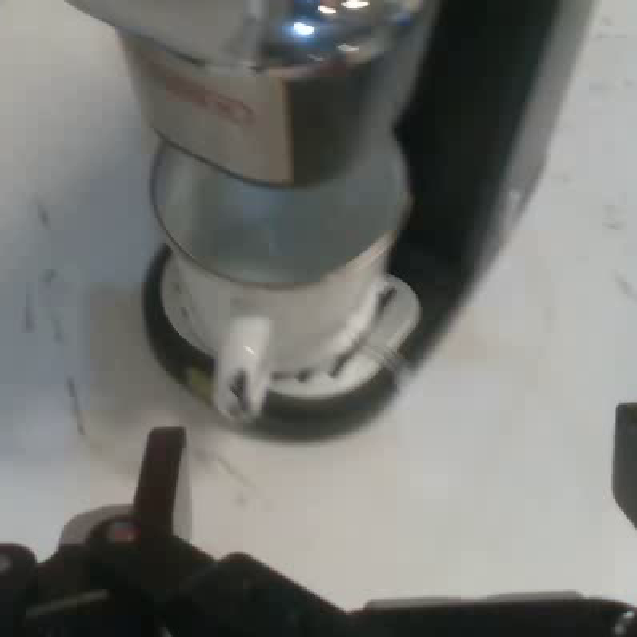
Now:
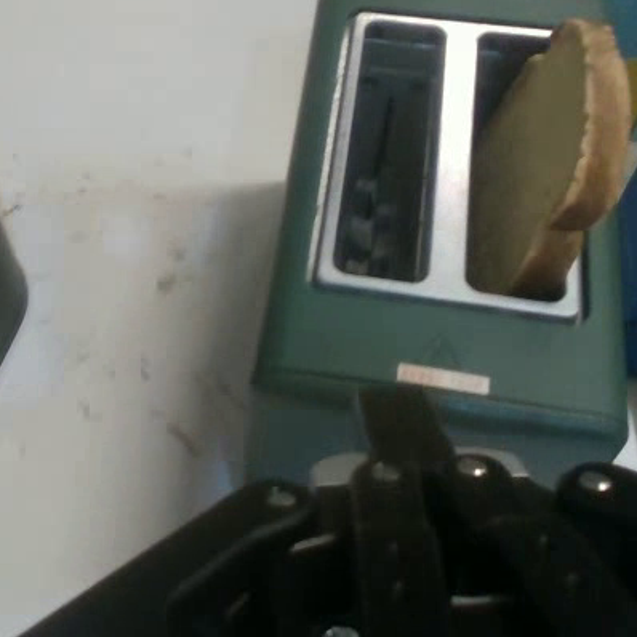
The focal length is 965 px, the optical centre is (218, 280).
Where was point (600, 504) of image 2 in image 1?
out of view
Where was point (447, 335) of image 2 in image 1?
out of view
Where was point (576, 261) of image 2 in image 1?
out of view
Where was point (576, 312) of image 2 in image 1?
out of view
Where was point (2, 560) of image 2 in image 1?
[532, 439]
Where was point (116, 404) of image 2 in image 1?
out of view
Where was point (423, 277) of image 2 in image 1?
out of view
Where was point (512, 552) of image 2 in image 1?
out of view
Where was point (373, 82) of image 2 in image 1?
out of view
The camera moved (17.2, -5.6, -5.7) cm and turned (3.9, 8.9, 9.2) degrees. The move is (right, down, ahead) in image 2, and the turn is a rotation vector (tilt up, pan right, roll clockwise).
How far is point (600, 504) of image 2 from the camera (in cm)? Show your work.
Match in image 1: out of view, so can't triangulate
Depth by eye ≈ 13.3 cm
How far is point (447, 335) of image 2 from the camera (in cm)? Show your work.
Match in image 1: out of view, so can't triangulate
Depth by eye ≈ 33.2 cm
